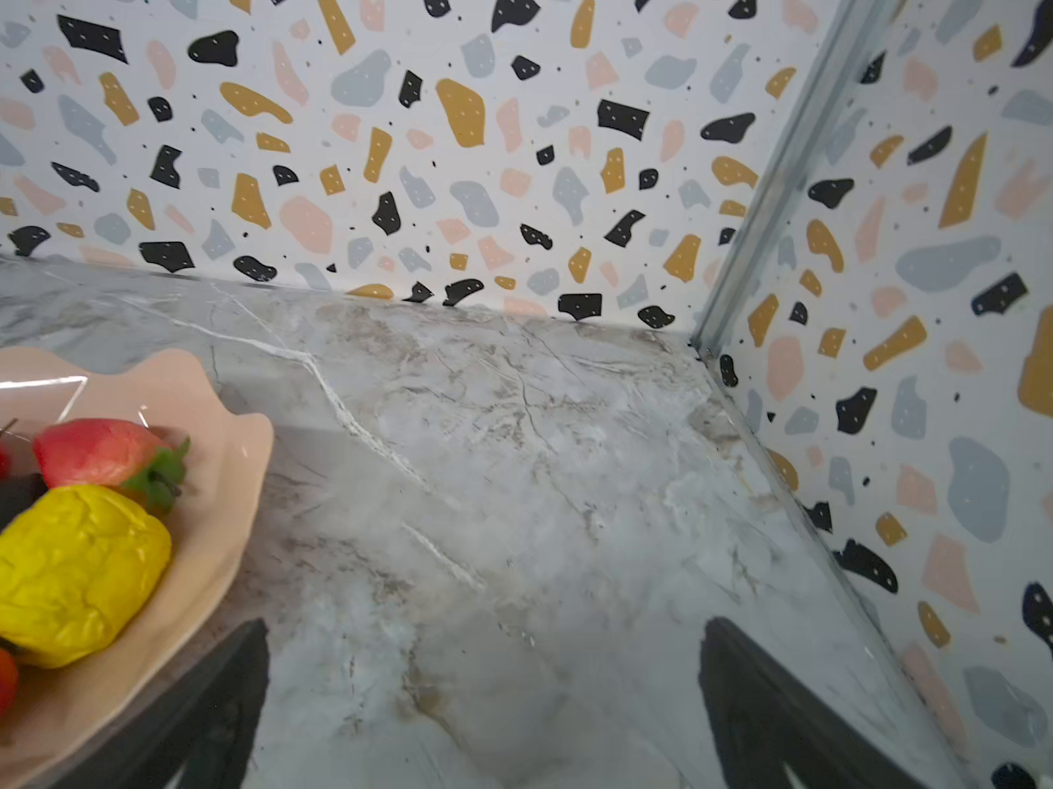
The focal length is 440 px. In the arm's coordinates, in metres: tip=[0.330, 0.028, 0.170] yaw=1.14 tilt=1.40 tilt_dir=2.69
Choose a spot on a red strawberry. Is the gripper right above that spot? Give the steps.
Red strawberry: pixel (111, 453)
Going straight down, the gripper lands: below the image
Offset right in the image ≈ -0.187 m
Offset up in the image ≈ 0.127 m
Image right, in the arm's axes = (cos(yaw), sin(yaw)) = (cos(1.14), sin(1.14)) = (0.418, 0.909)
Image up, in the arm's axes = (-sin(yaw), cos(yaw)) = (-0.909, 0.418)
Move = offset right × image right + offset up × image up = -0.187 × (0.418, 0.909) + 0.127 × (-0.909, 0.418) = (-0.194, -0.117) m
New position = tip + move = (0.330, 0.028) + (-0.194, -0.117) = (0.136, -0.089) m
Distance to move = √((-0.194)² + (-0.117)²) = 0.227 m
Lined up (within 0.02 m)? 0.227 ≥ 0.02, so no
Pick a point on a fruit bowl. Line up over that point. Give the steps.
Fruit bowl: pixel (19, 384)
Going straight down, the gripper lands: below the image
Offset right in the image ≈ -0.269 m
Offset up in the image ≈ 0.173 m
Image right, in the arm's axes = (cos(yaw), sin(yaw)) = (cos(1.14), sin(1.14)) = (0.418, 0.909)
Image up, in the arm's axes = (-sin(yaw), cos(yaw)) = (-0.909, 0.418)
Move = offset right × image right + offset up × image up = -0.269 × (0.418, 0.909) + 0.173 × (-0.909, 0.418) = (-0.270, -0.172) m
New position = tip + move = (0.330, 0.028) + (-0.270, -0.172) = (0.060, -0.144) m
Distance to move = √((-0.270)² + (-0.172)²) = 0.320 m
Lined up to begin with (within 0.02 m)? 0.320 ≥ 0.02, so no
